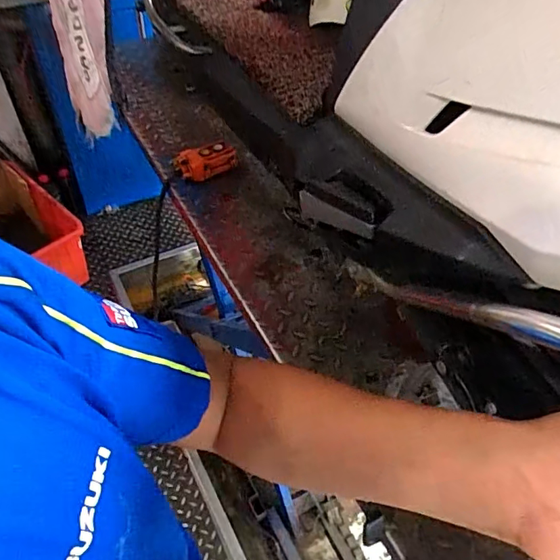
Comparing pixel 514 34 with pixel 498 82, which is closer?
pixel 514 34

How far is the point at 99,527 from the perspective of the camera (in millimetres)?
258

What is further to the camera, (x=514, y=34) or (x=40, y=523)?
(x=514, y=34)

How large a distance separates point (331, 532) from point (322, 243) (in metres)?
1.123

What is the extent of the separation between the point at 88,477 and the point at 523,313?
0.804 ft

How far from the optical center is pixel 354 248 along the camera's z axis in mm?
410

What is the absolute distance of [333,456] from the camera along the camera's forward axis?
325 millimetres

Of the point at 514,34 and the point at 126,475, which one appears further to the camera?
the point at 514,34

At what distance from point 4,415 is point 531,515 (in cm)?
24.8

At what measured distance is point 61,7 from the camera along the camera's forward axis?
0.527 metres

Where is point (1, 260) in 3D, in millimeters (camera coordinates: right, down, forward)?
(-135, -9, 234)

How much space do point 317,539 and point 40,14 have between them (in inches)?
73.14

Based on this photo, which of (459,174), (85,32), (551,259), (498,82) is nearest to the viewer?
(551,259)

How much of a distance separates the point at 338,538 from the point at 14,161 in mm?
1731

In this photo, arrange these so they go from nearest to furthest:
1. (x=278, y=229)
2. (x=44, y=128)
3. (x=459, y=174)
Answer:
(x=459, y=174) → (x=278, y=229) → (x=44, y=128)

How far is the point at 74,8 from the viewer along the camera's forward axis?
1.644ft

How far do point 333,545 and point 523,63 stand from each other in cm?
157.6

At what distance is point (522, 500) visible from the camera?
0.238m

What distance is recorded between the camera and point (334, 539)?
61.55 inches

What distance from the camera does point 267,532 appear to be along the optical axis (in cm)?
155.2

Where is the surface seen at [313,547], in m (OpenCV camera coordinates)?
(0.108, 0.862, 1.570)

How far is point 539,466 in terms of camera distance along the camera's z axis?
0.234 metres

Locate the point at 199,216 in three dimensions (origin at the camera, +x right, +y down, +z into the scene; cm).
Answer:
(-15.2, -12.1, 91.9)
